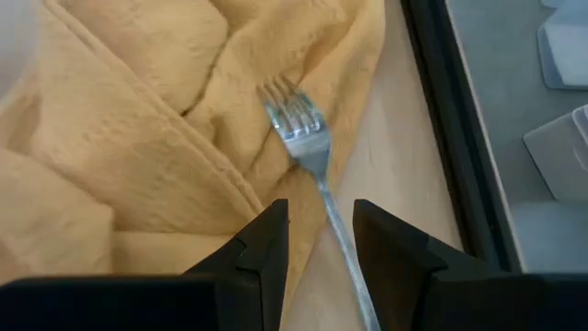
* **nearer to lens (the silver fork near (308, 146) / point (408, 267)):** Point (408, 267).
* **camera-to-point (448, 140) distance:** 204 millimetres.
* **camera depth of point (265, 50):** 192 millimetres.
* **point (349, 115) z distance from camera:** 199 millimetres.
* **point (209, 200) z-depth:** 157 millimetres.
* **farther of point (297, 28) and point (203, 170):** Point (297, 28).
